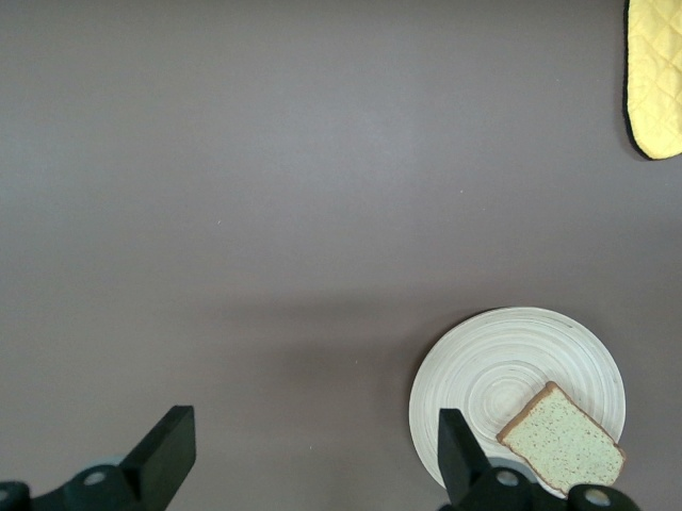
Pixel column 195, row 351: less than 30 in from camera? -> yes
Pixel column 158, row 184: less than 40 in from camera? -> yes
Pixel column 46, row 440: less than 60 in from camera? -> yes
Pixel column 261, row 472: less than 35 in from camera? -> yes
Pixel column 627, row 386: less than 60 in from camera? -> yes
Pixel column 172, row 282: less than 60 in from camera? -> yes
